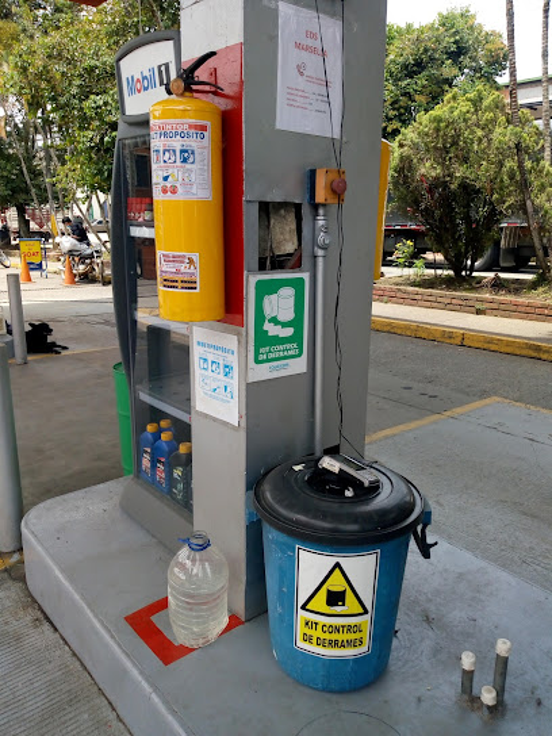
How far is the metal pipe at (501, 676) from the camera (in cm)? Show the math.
Opposite edges: (506, 639), (497, 704)
Real span ≈ 21.3 cm
Span in the image = √((506 − 497)² + (704 − 639)²) = 66 px
Focal length ≈ 580 px
Depth = focal length × real span ÷ span in the image = 580 × 21.3 ÷ 66 = 187.2 cm
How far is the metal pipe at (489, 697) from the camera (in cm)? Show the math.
Opposite edges: (488, 685), (488, 710)
Real span ≈ 7.9 cm
Span in the image = 710 − 685 = 25 px
Depth = focal length × real span ÷ span in the image = 580 × 7.9 ÷ 25 = 183.3 cm
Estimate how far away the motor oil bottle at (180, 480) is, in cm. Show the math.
Opposite edges: (184, 441), (184, 508)
Real span ≈ 33.0 cm
Span in the image = 508 − 441 = 67 px
Depth = focal length × real span ÷ span in the image = 580 × 33.0 ÷ 67 = 285.7 cm
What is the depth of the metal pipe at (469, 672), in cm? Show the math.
Opposite edges: (467, 650), (467, 699)
Real span ≈ 15.7 cm
Span in the image = 699 − 650 = 49 px
Depth = focal length × real span ÷ span in the image = 580 × 15.7 ÷ 49 = 185.8 cm
